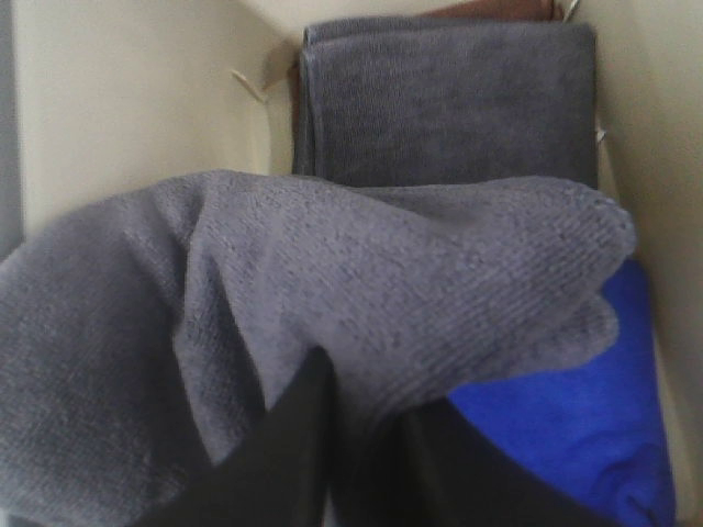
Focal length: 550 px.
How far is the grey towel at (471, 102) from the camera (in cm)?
30.4
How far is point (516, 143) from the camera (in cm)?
29.4
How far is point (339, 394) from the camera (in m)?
0.097
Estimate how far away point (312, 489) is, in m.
0.071
